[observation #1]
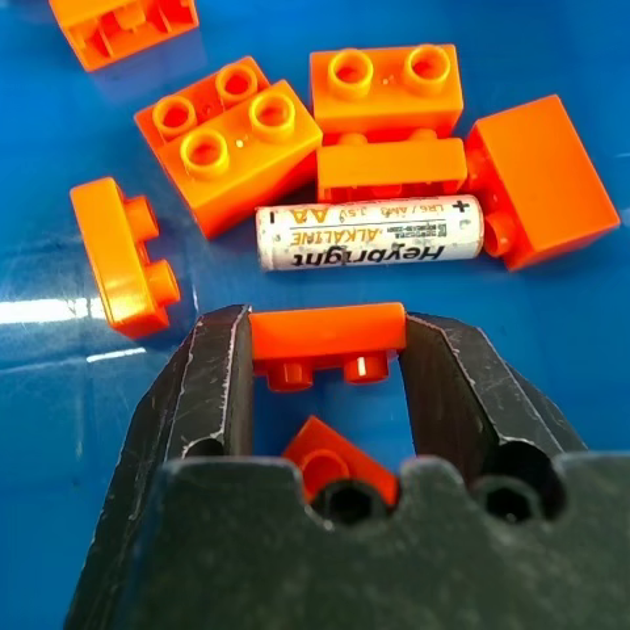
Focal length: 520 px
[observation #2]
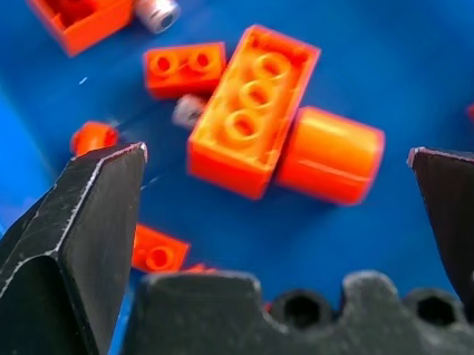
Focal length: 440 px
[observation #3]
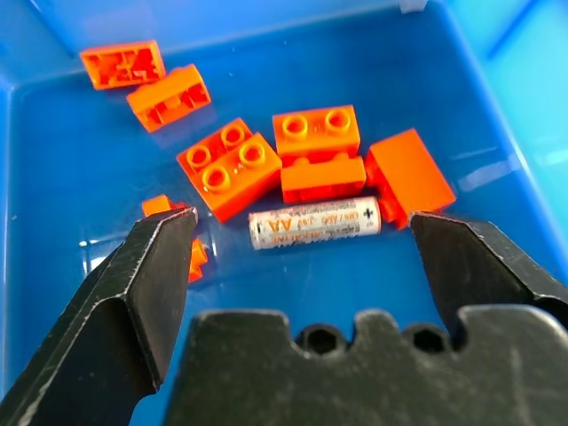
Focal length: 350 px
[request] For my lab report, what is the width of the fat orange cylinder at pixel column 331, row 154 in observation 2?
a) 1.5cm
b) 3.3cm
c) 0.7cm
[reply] b)
